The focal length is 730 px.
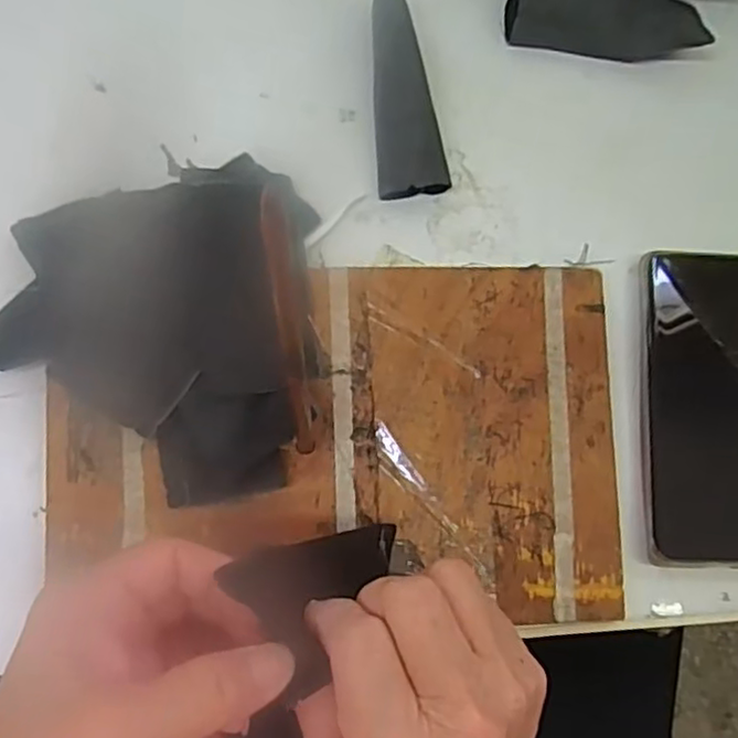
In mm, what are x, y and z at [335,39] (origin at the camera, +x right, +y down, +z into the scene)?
(-18, -172, 416)

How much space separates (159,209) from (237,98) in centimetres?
7.9

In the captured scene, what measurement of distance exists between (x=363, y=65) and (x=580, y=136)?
0.123m

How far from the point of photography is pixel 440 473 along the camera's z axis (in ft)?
1.147

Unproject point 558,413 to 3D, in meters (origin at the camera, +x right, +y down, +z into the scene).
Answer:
(0.095, 0.023, 0.362)

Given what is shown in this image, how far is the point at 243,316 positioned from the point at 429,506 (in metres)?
0.127

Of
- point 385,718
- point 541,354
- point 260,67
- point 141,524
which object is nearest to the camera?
point 385,718

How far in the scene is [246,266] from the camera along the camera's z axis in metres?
0.358

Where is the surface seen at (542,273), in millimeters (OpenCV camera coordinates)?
(88, -47, 379)

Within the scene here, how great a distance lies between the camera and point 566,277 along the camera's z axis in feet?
1.247

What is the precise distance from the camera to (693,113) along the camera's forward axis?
42.2cm

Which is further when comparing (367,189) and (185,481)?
(367,189)

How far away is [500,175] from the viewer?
406 millimetres

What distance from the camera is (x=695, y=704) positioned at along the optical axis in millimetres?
1076

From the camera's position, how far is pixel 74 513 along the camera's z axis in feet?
1.088

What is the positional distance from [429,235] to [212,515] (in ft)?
0.596

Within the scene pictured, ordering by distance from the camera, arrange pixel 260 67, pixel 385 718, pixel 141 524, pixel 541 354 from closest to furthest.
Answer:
pixel 385 718 < pixel 141 524 < pixel 541 354 < pixel 260 67

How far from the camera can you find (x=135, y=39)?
41.0cm

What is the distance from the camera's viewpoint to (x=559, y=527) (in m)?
0.348

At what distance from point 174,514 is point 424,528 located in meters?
0.118

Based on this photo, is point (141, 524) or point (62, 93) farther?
point (62, 93)

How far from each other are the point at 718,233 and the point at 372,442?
0.228 meters

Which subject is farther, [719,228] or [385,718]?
[719,228]
